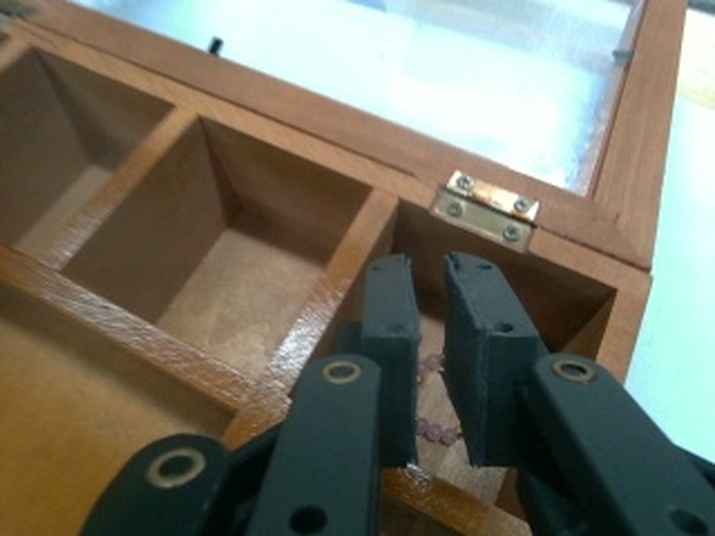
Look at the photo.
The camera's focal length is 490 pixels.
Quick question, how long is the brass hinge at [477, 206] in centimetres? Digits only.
2.6

